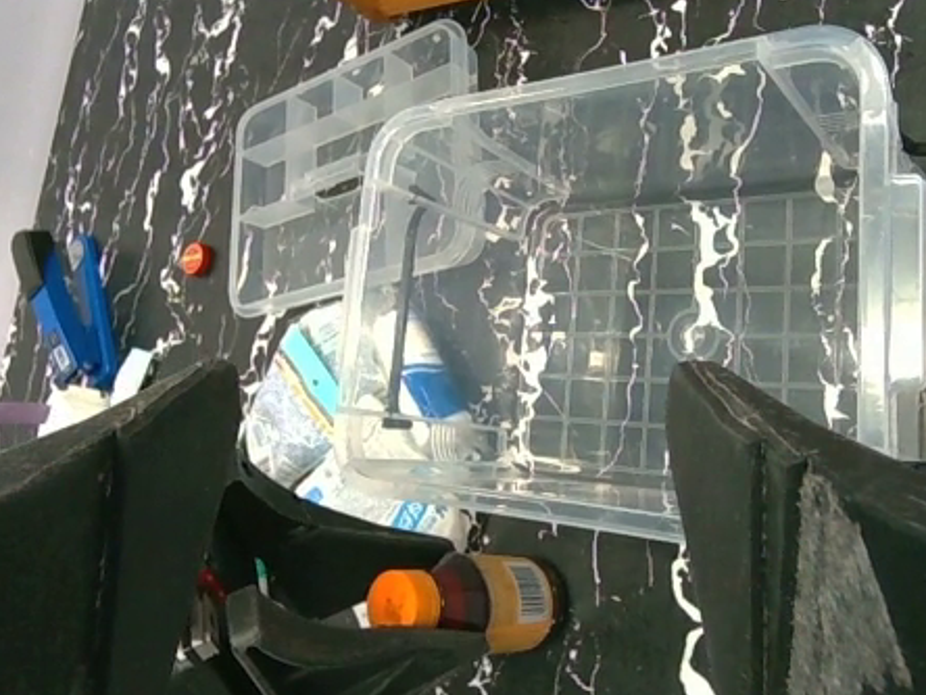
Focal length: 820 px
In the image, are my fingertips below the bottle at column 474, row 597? no
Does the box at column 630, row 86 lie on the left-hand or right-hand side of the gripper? right
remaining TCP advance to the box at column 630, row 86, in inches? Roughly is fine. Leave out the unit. 6
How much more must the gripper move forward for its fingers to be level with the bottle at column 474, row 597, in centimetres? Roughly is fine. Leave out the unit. 4
